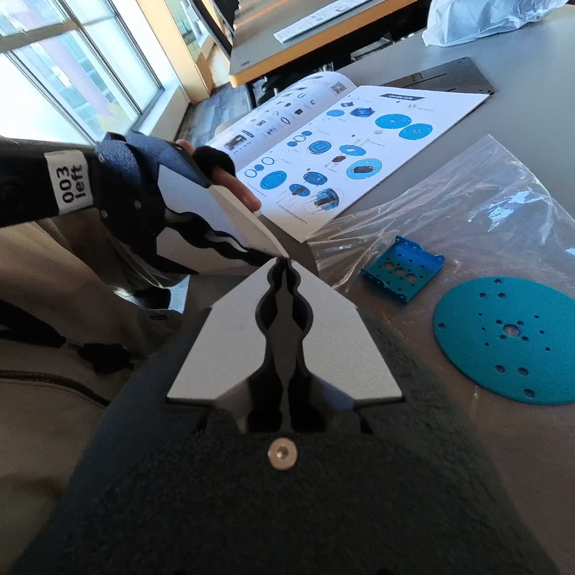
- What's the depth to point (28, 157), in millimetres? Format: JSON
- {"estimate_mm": 137}
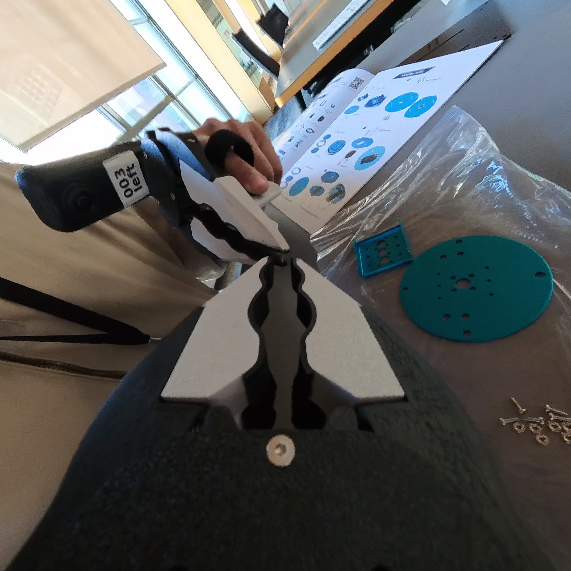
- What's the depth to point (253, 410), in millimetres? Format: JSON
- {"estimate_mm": 205}
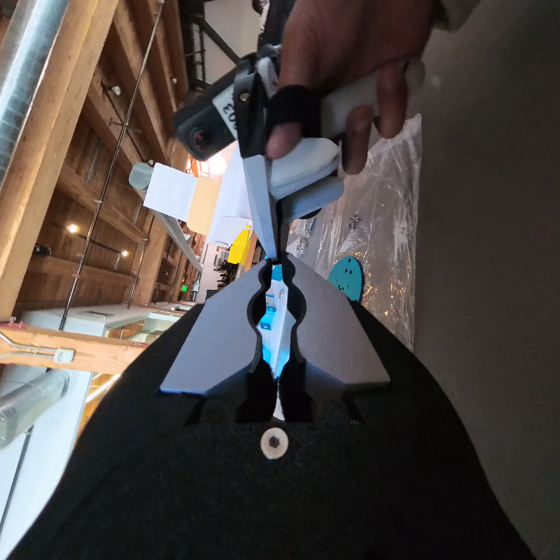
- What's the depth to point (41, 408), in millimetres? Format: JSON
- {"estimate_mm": 2605}
